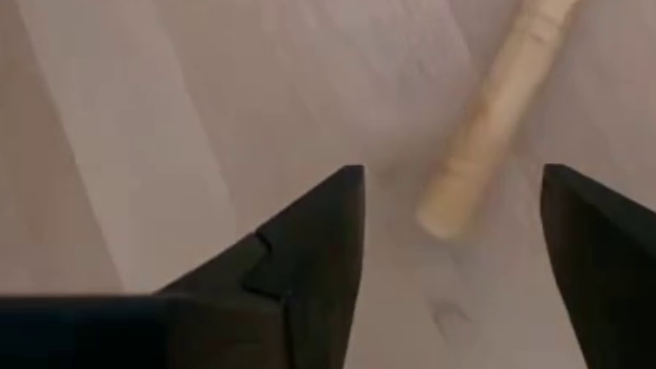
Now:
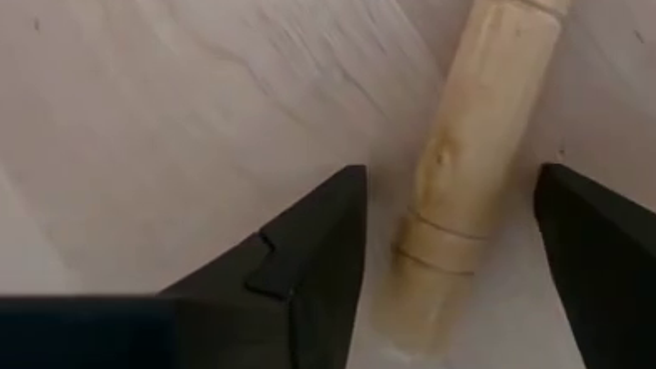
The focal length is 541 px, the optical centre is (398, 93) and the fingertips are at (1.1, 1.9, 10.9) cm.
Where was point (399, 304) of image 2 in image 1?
[442, 196]
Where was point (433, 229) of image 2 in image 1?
[464, 160]
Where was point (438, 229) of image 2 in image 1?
[468, 158]
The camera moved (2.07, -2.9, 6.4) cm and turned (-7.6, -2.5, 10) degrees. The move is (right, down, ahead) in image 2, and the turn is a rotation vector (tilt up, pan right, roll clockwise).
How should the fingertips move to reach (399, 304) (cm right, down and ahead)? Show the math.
Same point in image 1: (442, 196)
Lens distortion: small
Corrected for the turn = (442, 196) rotated by (7.6, 2.5, -10) degrees = (476, 113)
Shift in y = 113 - 304 = -191 px
Pixels from centre = 113 - 93 = 20 px
Depth = (focal length · move down - pixels from centre · move ahead) / shift = (541 · (-2.9) - 20 · 6.4) / (-191) = (-1568.9 - 128) / (-191) = -1696.9 / (-191) = 8.9 cm
Right of the camera = (x - centre x) · depth / focal length = (399 - 398) · 8.9 / 541 = 0.0 cm
Down from the camera = (y - centre y) · depth / focal length = (304 - 93) · 8.9 / 541 = 3.5 cm
From the fingertips = (right, down, depth) - fingertips = (0.0, 3.5, 8.9) - (1.1, 1.9, 10.9) = (-1.1, 1.6, -2.0) cm
Between the fingers? yes
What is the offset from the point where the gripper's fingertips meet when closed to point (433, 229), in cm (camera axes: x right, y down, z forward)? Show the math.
Same point in image 1: (464, 160)
Lens distortion: small
Corrected for the turn = (464, 160) rotated by (7.6, 2.5, -10) degrees = (492, 74)
Shift in y = 74 - 229 = -155 px
Pixels from centre = 74 - 93 = -19 px
Depth = (focal length · move down - pixels from centre · move ahead) / shift = (541 · (-2.9) - (-19) · 6.4) / (-155) = (-1568.9 - (-121.6)) / (-155) = -1447.3 / (-155) = 9.3 cm
Right of the camera = (x - centre x) · depth / focal length = (433 - 398) · 9.3 / 541 = 0.6 cm
Down from the camera = (y - centre y) · depth / focal length = (229 - 93) · 9.3 / 541 = 2.3 cm
From the fingertips = (right, down, depth) - fingertips = (0.6, 2.3, 9.3) - (1.1, 1.9, 10.9) = (-0.5, 0.4, -1.6) cm
Between the fingers? yes
